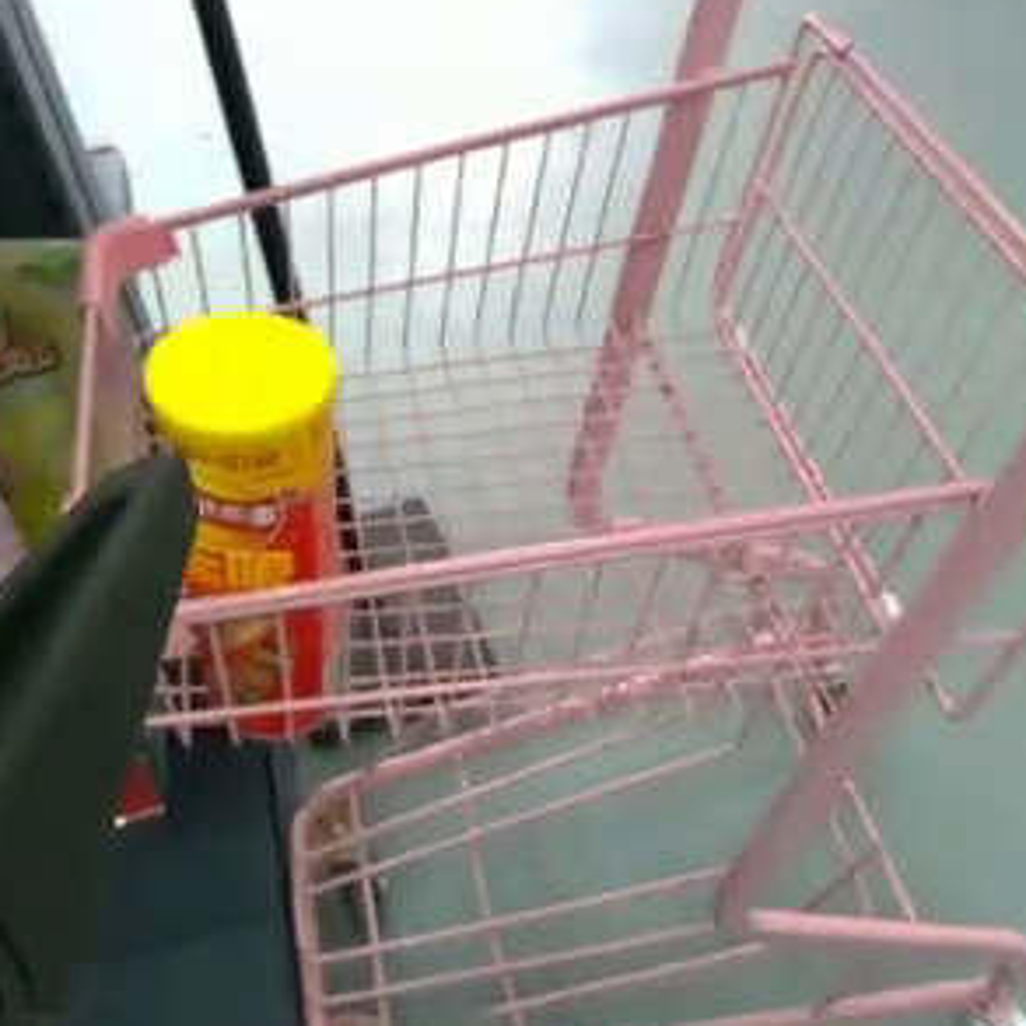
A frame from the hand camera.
Jaw opening for the yellow lid?
Answer: 6.8cm
Distance of the yellow lid from the lens?
Answer: 41.8cm
